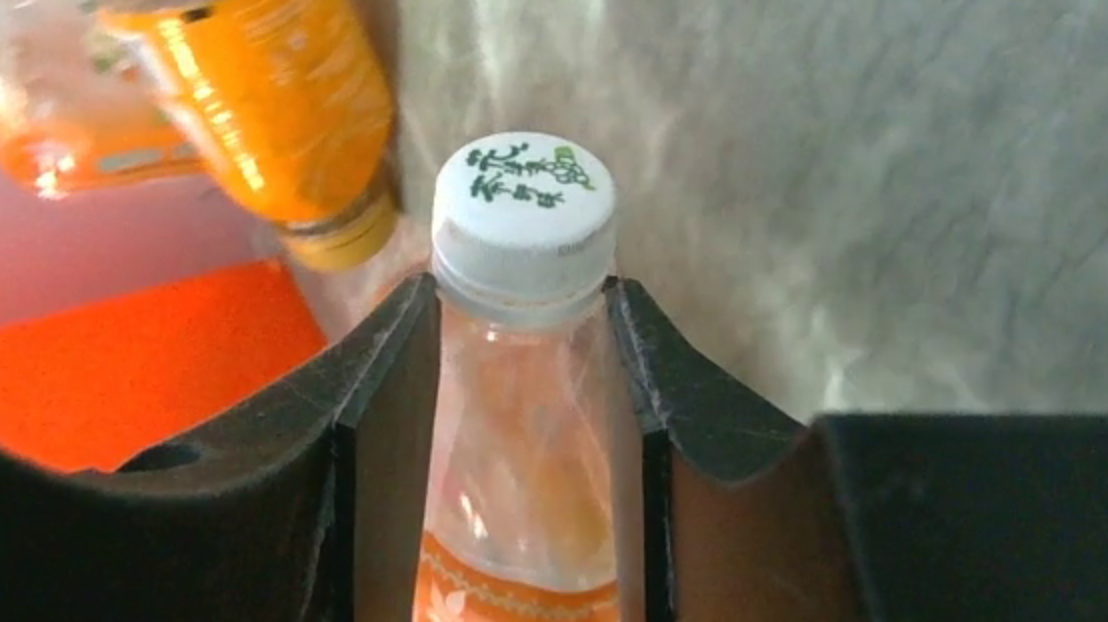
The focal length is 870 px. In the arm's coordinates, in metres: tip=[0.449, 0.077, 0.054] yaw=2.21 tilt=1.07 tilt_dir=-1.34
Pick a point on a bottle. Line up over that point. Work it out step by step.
Bottle: pixel (225, 9)
Where the gripper would land: (705, 232)
Gap right in the picture ~ -0.118 m
Gap up in the picture ~ 0.022 m
Picture right, in the arm's axes = (cos(yaw), sin(yaw)) = (cos(2.21), sin(2.21)) = (-0.597, 0.803)
Picture up, in the arm's axes = (-sin(yaw), cos(yaw)) = (-0.803, -0.597)
Move = gap right * picture right + gap up * picture up = -0.118 * (-0.597, 0.803) + 0.022 * (-0.803, -0.597) = (0.053, -0.108) m
Target = tip + move = (0.449, 0.077) + (0.053, -0.108) = (0.502, -0.031) m
Distance to move = sqrt(0.053**2 + (-0.108)**2) = 0.120 m
Lined up to begin with (within 0.02 m)? 0.120 >= 0.02, so no
